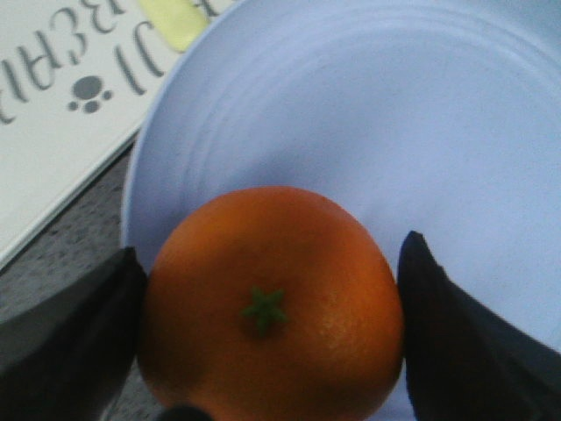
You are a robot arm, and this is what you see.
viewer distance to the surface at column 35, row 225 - 178 mm
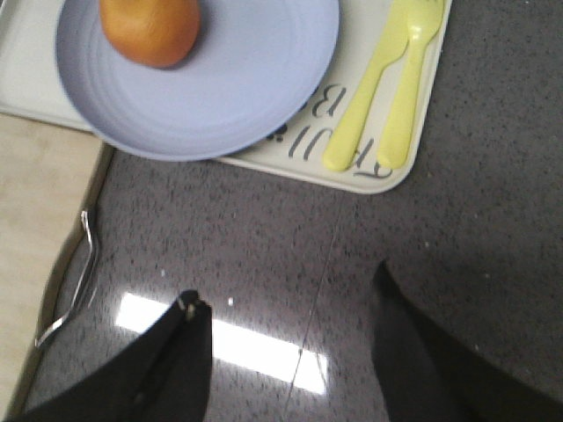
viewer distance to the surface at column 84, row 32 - 365 mm
